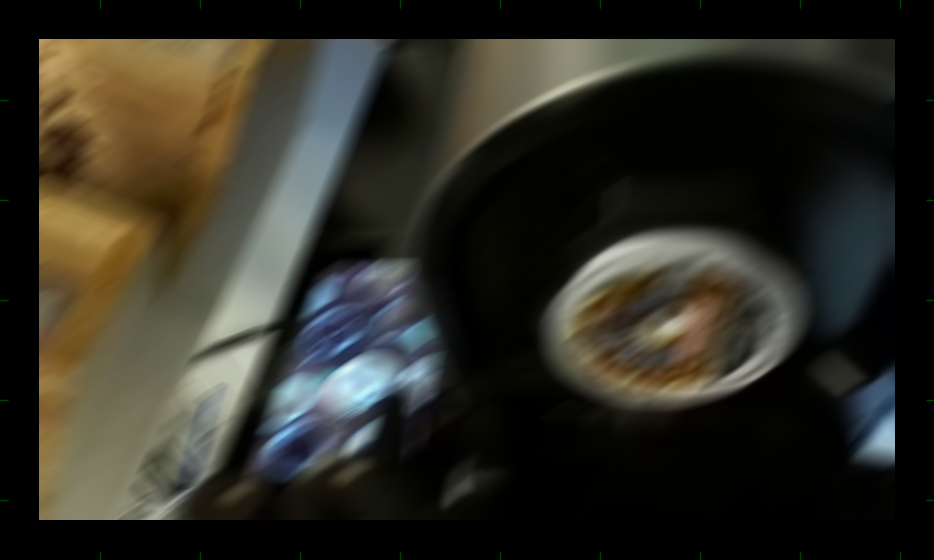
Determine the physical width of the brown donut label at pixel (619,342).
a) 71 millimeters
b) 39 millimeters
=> b
